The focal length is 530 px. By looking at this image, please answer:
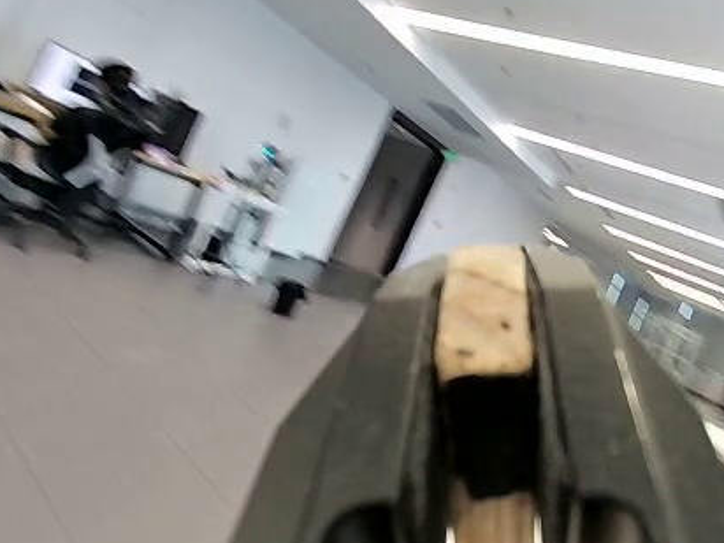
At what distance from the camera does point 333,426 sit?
6.0 cm

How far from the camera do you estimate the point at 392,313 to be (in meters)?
0.07

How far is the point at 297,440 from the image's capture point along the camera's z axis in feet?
0.20

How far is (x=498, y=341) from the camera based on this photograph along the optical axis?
6.8 cm

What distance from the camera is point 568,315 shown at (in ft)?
0.21

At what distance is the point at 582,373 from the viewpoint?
0.191 feet

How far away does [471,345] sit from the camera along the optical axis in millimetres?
68

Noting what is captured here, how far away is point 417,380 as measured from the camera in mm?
63

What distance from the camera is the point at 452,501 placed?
7.4 centimetres
